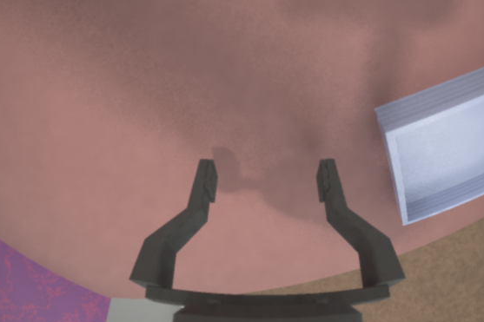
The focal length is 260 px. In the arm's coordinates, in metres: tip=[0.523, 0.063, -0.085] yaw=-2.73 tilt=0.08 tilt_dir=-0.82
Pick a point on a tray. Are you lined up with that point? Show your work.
Tray: pixel (467, 136)
Going straight down, the gripper lands at: (267, 153)
Offset right in the image ≈ 0.118 m
Offset up in the image ≈ 0.016 m
Image right, in the arm's axes = (cos(yaw), sin(yaw)) = (cos(-2.73), sin(-2.73)) = (-0.916, -0.400)
Image up, in the arm's axes = (-sin(yaw), cos(yaw)) = (0.400, -0.916)
Move = offset right × image right + offset up × image up = 0.118 × (-0.916, -0.400) + 0.016 × (0.400, -0.916) = (-0.102, -0.062) m
Goal = tip + move = (0.523, 0.063) + (-0.102, -0.062) = (0.421, 0.001) m
Distance to move = √((-0.102)² + (-0.062)²) = 0.119 m
Lined up (within 0.02 m)? 0.119 ≥ 0.02, so no
